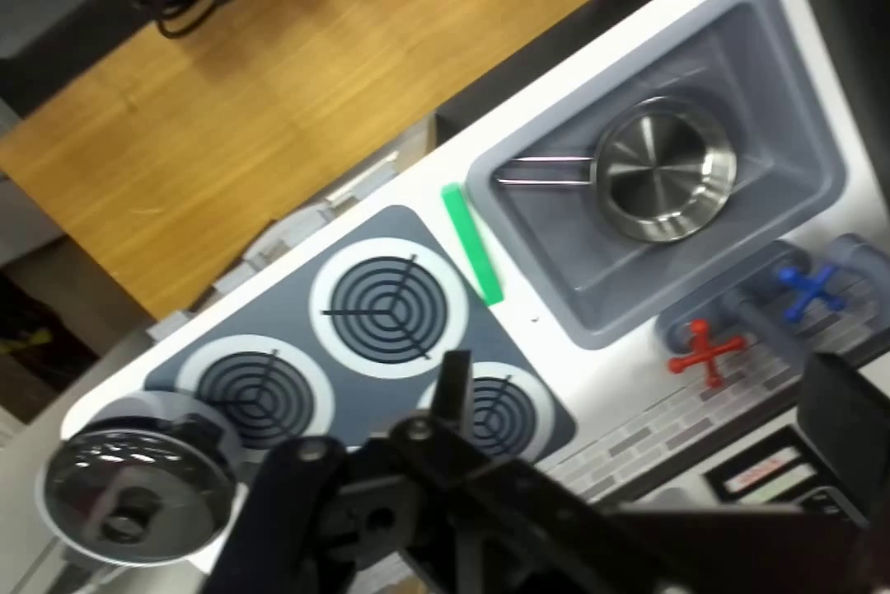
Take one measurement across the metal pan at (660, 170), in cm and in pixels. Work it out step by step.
Actual size ≈ 9.7 cm
Opposite edges: (601, 135), (649, 241)
Size in the image = √((649 - 601)² + (241 - 135)²) = 116 px
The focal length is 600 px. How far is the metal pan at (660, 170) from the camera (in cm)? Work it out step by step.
Distance from the camera = focal length × actual size / size in the image = 600 × 9.7 / 116 = 50.2 cm
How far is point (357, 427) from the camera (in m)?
0.497
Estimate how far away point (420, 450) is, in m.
0.110
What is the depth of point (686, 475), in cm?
30.3
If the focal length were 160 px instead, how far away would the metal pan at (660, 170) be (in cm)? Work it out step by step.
Distance from the camera = focal length × actual size / size in the image = 160 × 9.7 / 116 = 13.4 cm
